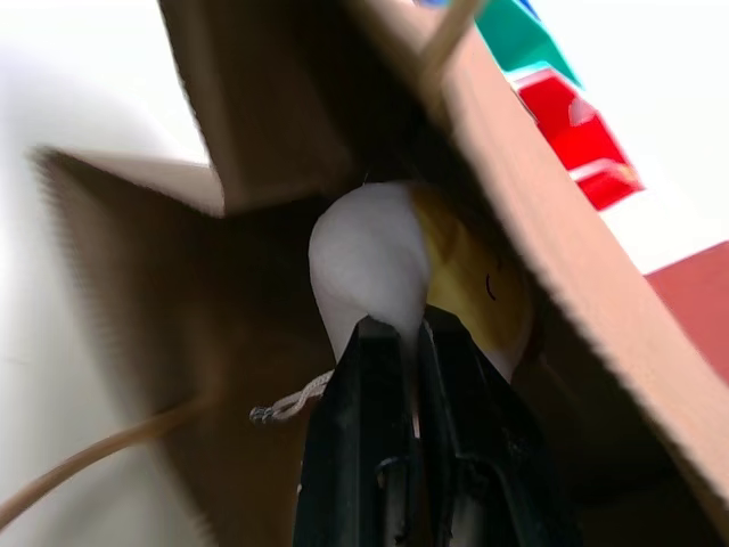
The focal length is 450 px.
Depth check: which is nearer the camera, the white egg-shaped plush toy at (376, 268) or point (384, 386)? point (384, 386)
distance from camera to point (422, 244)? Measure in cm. 10.1
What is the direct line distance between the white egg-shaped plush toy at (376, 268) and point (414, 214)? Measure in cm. 2.1
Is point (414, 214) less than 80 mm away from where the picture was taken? no
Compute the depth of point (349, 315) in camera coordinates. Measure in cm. 9.4
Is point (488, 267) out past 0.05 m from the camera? yes
